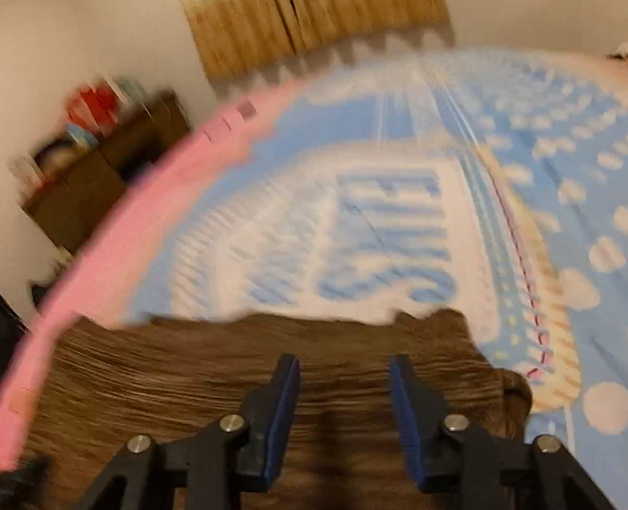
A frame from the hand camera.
how far away is the point at (360, 505) from the camera in this shot
Answer:
9.4 cm
Need the closer of the point at (243, 330) and the point at (185, 50) to the camera.
Answer:
The point at (243, 330)
The point at (327, 20) vs the point at (407, 349): how much deeper into the scene is the first?
Answer:
119.7 cm
depth from camera for the point at (527, 248)
Answer:
16.7 cm
